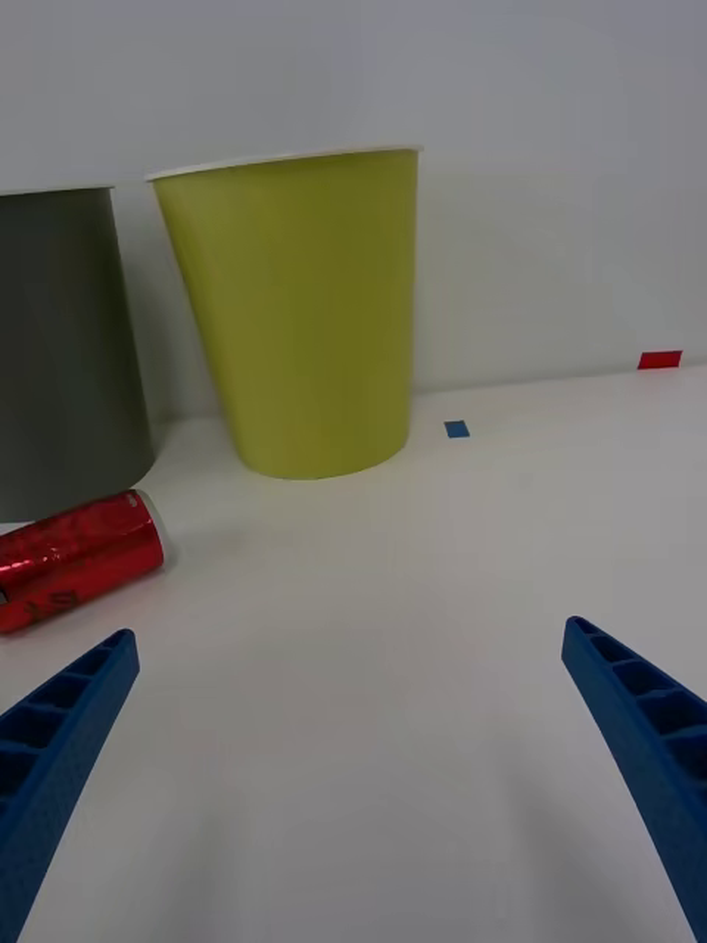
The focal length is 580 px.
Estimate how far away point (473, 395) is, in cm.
60.0
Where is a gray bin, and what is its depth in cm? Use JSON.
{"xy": [61, 346], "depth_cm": 40.5}
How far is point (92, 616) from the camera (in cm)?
33.8
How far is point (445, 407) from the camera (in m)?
0.58
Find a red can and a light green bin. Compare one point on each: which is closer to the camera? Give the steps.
Red can: pixel (67, 560), depth: about 32.8 cm
Light green bin: pixel (302, 311), depth: about 39.5 cm
Comparison: 32.8 < 39.5
Closer to the camera: red can
